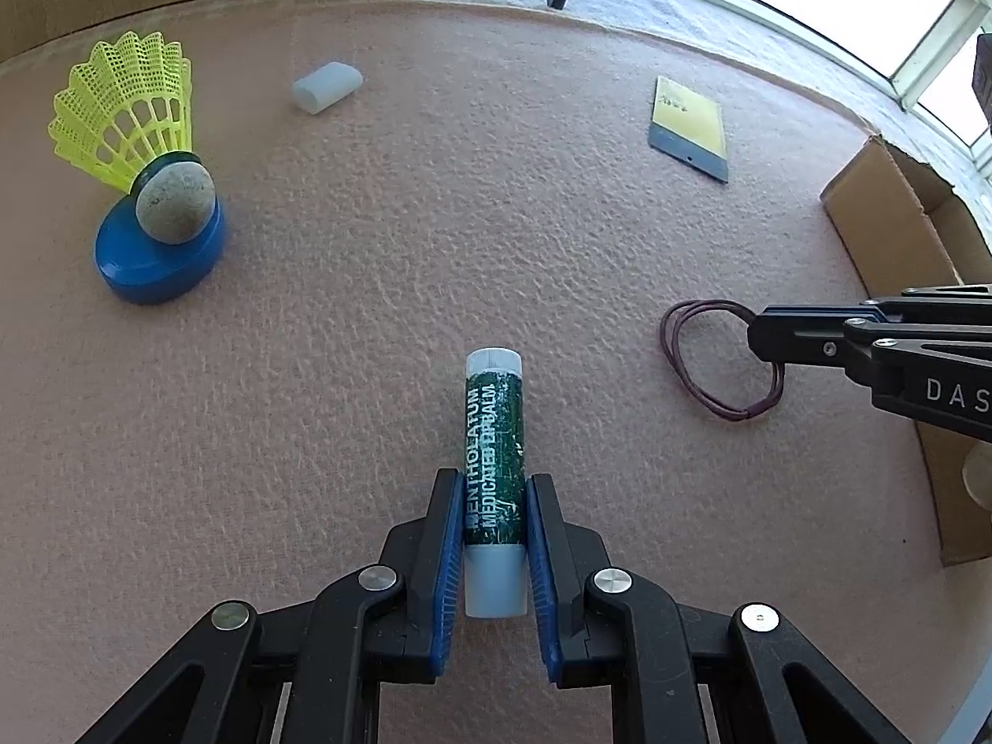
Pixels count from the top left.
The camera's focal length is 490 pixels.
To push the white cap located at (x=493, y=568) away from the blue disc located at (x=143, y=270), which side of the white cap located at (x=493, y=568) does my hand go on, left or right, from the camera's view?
left
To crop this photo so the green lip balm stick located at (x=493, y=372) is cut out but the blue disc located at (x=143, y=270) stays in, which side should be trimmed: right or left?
right
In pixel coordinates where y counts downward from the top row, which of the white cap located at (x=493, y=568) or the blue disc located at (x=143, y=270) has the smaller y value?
the blue disc
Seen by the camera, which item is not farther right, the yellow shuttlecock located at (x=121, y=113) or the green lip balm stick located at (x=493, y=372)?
the yellow shuttlecock
